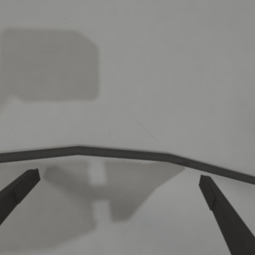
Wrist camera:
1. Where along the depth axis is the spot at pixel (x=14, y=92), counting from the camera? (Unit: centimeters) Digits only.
10.3
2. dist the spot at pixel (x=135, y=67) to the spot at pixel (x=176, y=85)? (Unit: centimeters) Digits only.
3.1
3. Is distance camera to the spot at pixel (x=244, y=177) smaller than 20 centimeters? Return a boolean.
true
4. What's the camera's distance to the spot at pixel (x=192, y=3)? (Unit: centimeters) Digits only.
11.5
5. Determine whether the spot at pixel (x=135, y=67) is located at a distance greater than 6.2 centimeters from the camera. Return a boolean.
true
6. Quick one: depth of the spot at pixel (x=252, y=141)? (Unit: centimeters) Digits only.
11.2
